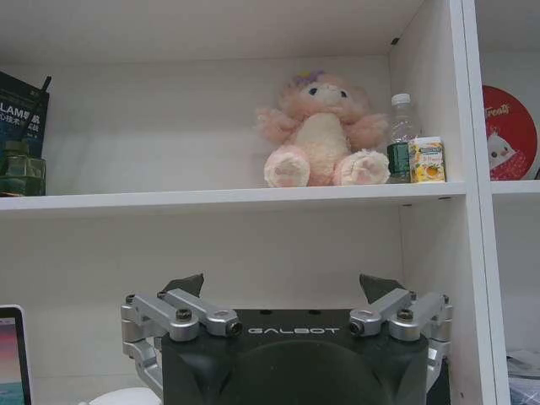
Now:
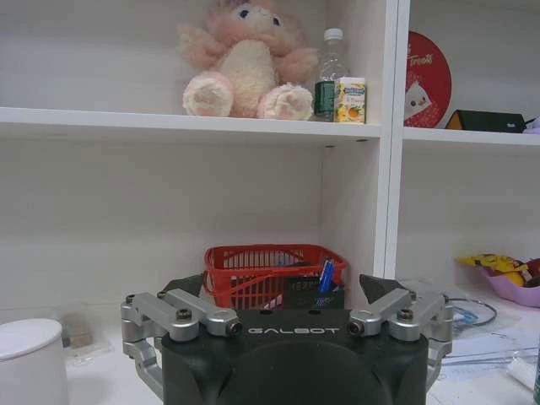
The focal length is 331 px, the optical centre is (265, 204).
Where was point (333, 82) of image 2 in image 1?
[407, 143]
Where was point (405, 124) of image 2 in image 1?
[490, 177]
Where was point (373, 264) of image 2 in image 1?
[476, 333]
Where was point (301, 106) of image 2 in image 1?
[378, 170]
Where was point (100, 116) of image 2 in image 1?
[195, 195]
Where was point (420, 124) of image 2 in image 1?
[506, 175]
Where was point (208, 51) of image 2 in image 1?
[283, 128]
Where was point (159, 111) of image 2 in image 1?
[238, 184]
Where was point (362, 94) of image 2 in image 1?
[439, 153]
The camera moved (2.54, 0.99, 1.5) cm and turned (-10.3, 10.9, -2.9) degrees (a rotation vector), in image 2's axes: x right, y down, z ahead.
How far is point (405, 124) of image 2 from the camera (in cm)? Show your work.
Same point in image 1: (490, 177)
Lens distortion: small
Corrected for the turn = (490, 177) rotated by (10.3, -10.9, 2.9) degrees = (414, 131)
Shift in x = 414 - 405 = 9 px, too small to triangulate
Depth ~ 67.5 cm
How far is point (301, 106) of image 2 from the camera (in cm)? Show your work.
Same point in image 1: (378, 170)
Lens distortion: small
Corrected for the turn = (378, 170) rotated by (10.3, -10.9, 2.9) degrees = (317, 115)
Shift in x = 317 - 301 = 16 px
Pixels from centre = 317 - 265 = 52 px
Depth = (focal length * move right - pixels from centre * move ahead) / shift = (331 * 2.54 - 52 * 1.5) / 16 = (840.74 - 78) / 16 = 762.74 / 16 = 47.7 cm
